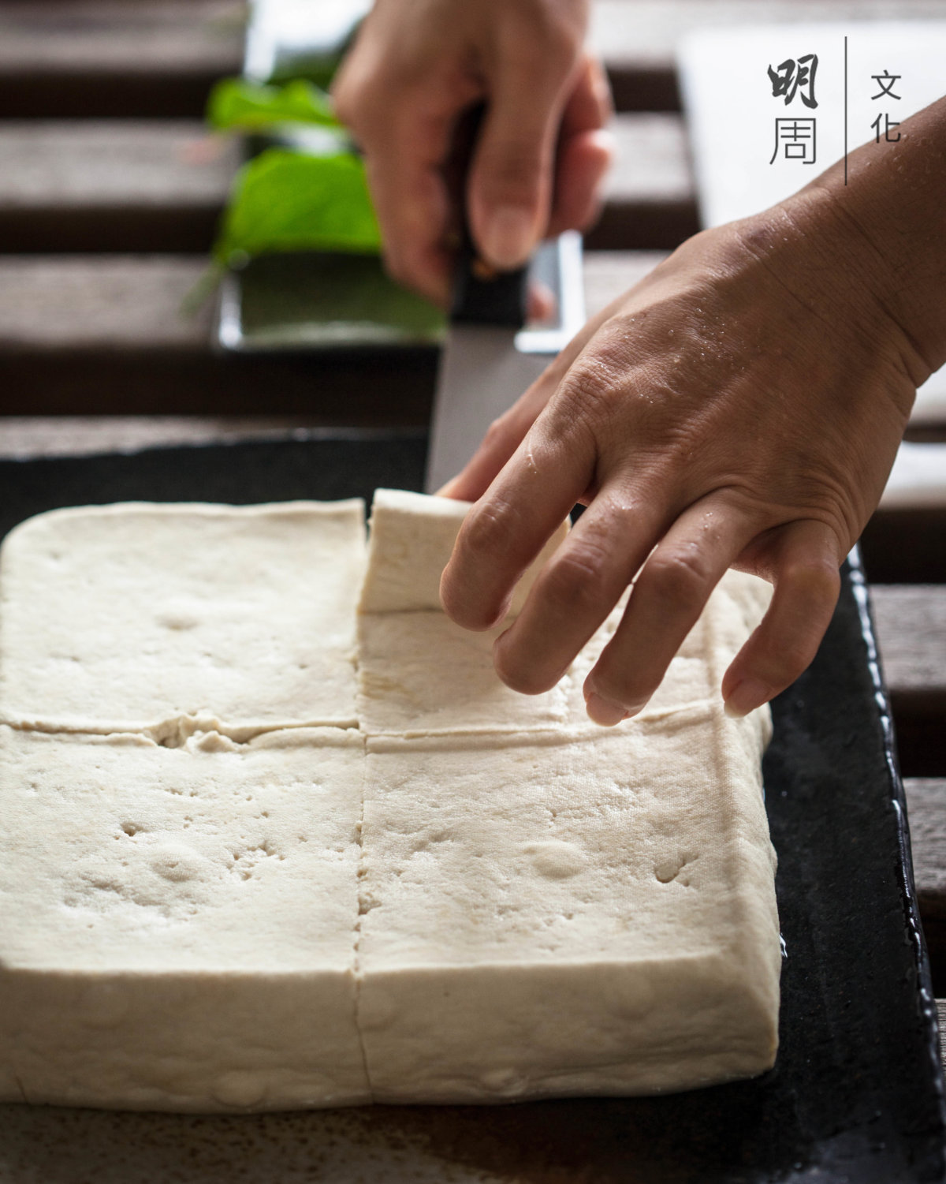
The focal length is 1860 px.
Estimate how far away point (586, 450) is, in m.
0.51
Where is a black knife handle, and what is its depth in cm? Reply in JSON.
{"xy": [469, 269], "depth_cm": 68.7}
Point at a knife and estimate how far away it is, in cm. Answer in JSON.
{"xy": [499, 344], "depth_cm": 66.7}
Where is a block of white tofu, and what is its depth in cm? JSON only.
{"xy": [568, 912], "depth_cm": 51.3}
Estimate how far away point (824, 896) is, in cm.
55.3
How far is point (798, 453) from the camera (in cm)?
51.4
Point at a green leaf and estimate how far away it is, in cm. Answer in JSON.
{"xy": [299, 206], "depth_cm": 75.7}
